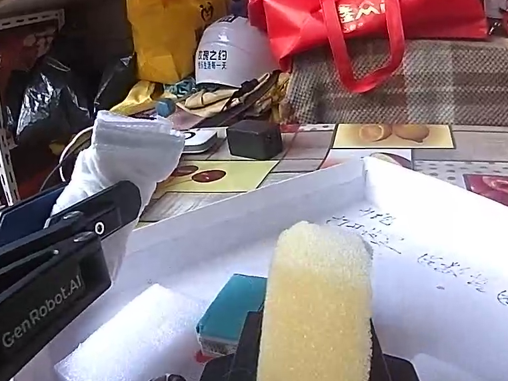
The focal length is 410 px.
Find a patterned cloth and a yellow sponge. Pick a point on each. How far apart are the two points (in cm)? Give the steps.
Patterned cloth: pixel (499, 80), depth ≈ 59.7 cm
Yellow sponge: pixel (313, 366), depth ≈ 8.5 cm
Gap in the image plane ≈ 40.6 cm
Depth gap = 59.7 - 8.5 = 51.2 cm
Total distance = √(gap in the image plane² + depth gap²) = √(40.6² + 51.2²) = 65.3 cm
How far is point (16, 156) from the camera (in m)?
0.871
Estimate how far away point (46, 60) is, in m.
0.838
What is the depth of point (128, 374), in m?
0.174
